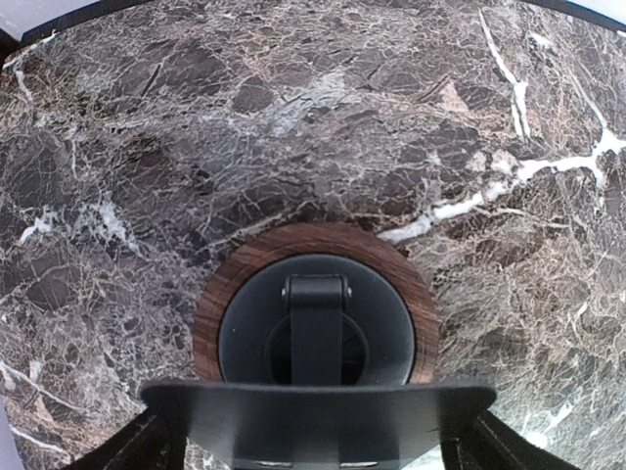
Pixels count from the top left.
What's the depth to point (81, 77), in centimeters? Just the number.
13.1

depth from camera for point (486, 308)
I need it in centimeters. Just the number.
12.4

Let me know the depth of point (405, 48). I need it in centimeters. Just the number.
12.9

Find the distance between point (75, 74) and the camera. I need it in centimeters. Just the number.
13.1

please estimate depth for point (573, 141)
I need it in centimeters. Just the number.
12.7

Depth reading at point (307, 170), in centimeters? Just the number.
12.7

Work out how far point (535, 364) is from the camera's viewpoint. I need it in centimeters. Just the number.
12.2

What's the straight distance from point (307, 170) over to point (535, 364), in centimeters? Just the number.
13.5

